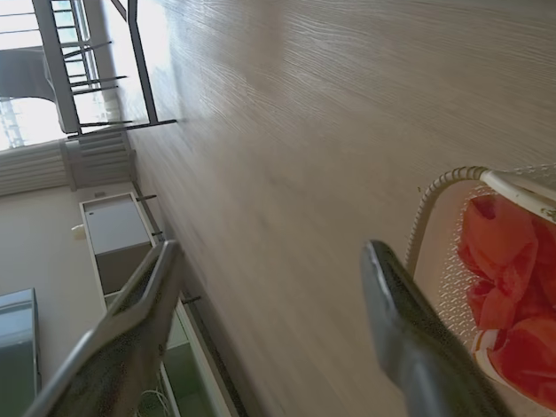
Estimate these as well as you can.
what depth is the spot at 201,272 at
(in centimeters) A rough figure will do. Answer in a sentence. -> Seen from the camera, the spot at 201,272 lies at a depth of 214 centimeters.
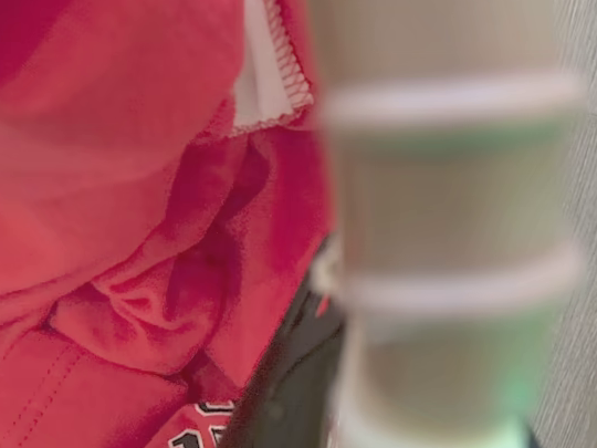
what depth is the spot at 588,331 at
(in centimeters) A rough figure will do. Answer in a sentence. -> Seen from the camera, the spot at 588,331 lies at a depth of 34 centimeters.
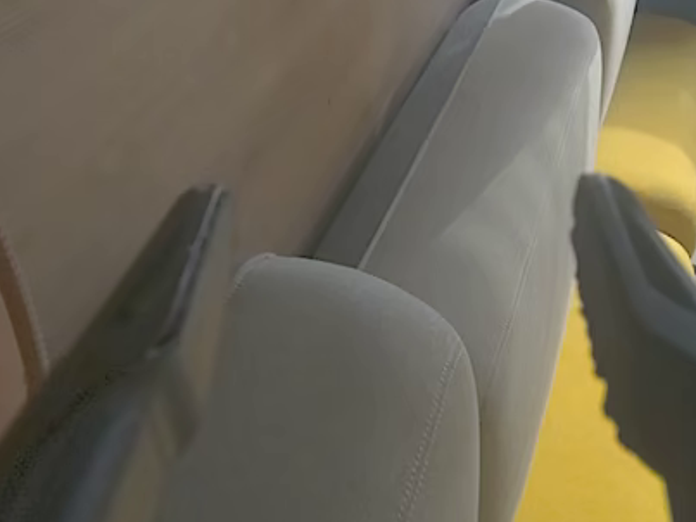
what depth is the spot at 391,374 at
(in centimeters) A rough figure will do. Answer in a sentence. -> Seen from the camera, the spot at 391,374 lies at a depth of 72 centimeters.
